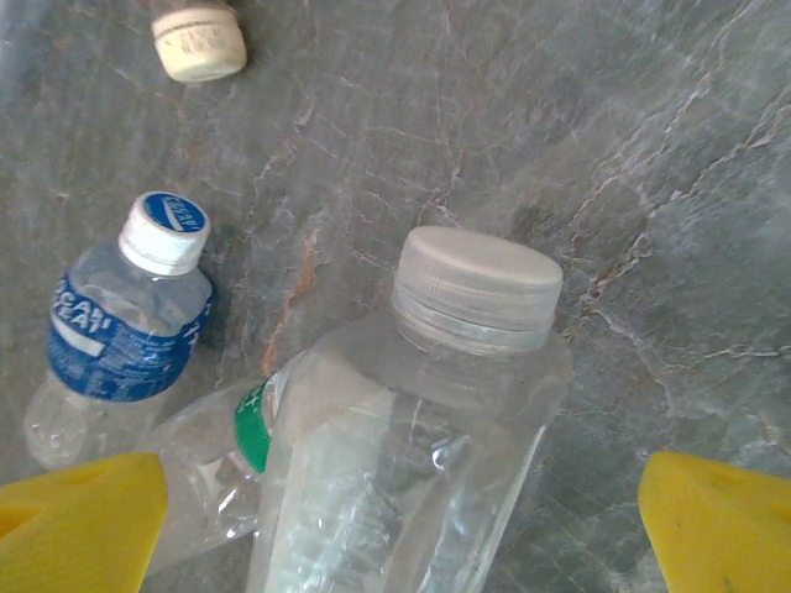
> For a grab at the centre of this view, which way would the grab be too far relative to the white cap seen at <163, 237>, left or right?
right
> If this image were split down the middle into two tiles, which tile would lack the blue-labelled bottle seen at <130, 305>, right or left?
right
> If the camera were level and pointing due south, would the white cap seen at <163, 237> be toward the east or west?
east
